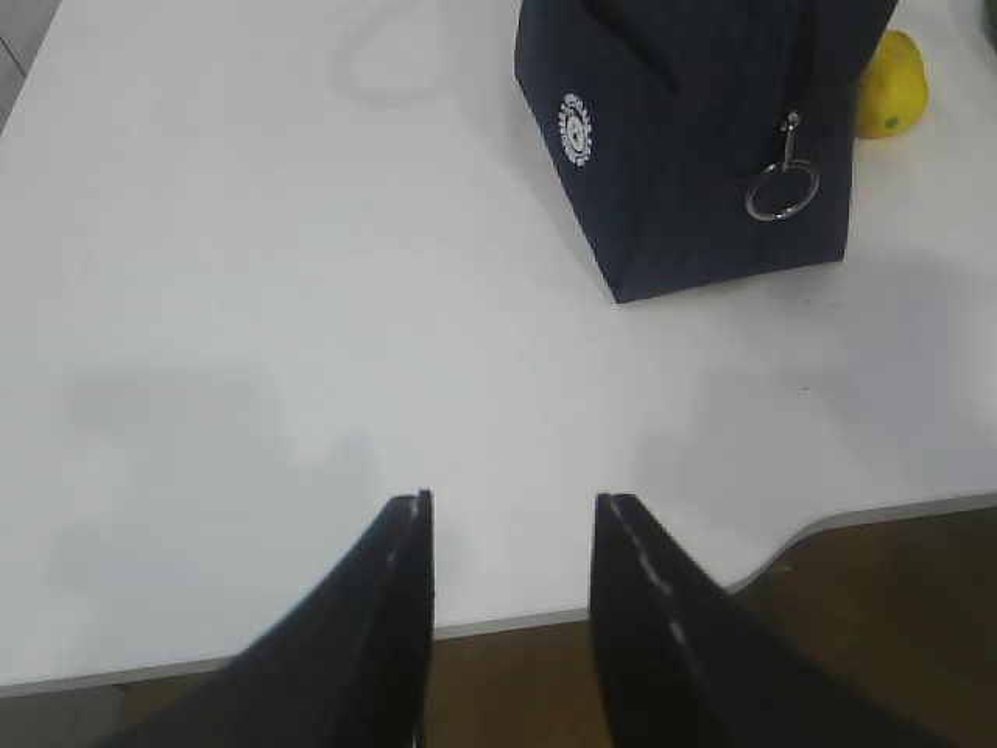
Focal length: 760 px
Tell me whether the lemon near 894,81 sits left of the fingers.
A) No
B) Yes
A) No
Along the hand's own axes, what displacement gets it to the bag near 697,117?
A) right: 7.2 cm, down: 5.0 cm, forward: 20.5 cm
B) left: 7.2 cm, up: 5.0 cm, forward: 20.5 cm
C) left: 7.2 cm, down: 5.0 cm, forward: 20.5 cm
D) right: 7.2 cm, up: 5.0 cm, forward: 20.5 cm
D) right: 7.2 cm, up: 5.0 cm, forward: 20.5 cm
How should the TCP move vertically in its camera image, up or down, to point straight at the lemon near 894,81?
A) up
B) down
A) up
Guess how far the lemon near 894,81 is from the lens.
A) 184.1 cm
B) 41.3 cm
C) 87.2 cm
D) 19.6 cm
B) 41.3 cm
